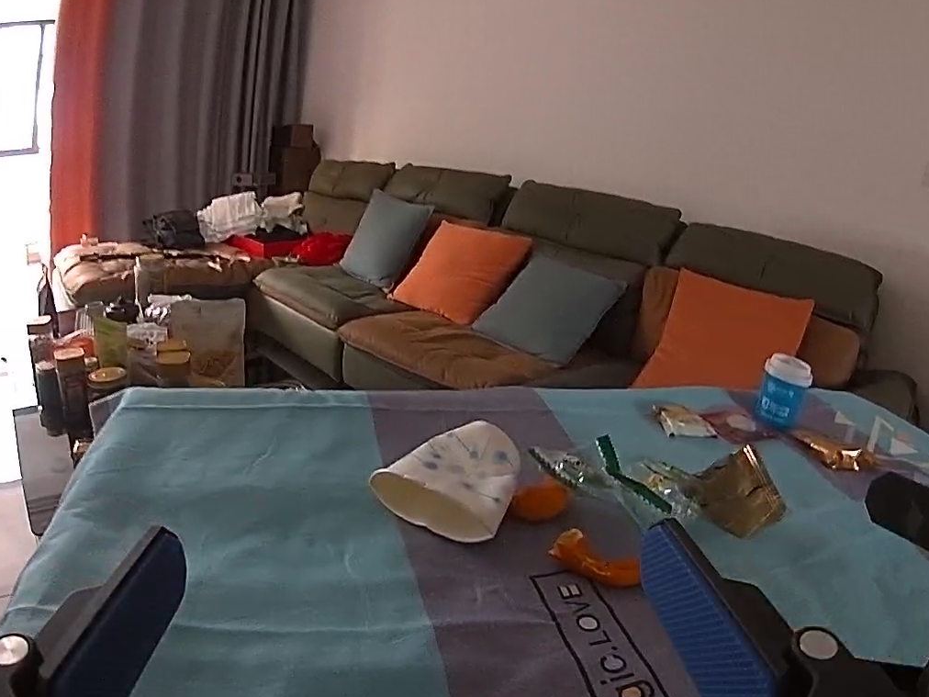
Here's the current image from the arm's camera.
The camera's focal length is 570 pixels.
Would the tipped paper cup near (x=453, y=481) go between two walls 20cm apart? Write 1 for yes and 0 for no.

1

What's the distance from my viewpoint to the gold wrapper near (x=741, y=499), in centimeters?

33.3cm

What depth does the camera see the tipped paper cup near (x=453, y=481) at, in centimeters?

34.1cm

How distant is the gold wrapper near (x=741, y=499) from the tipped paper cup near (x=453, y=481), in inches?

7.9in

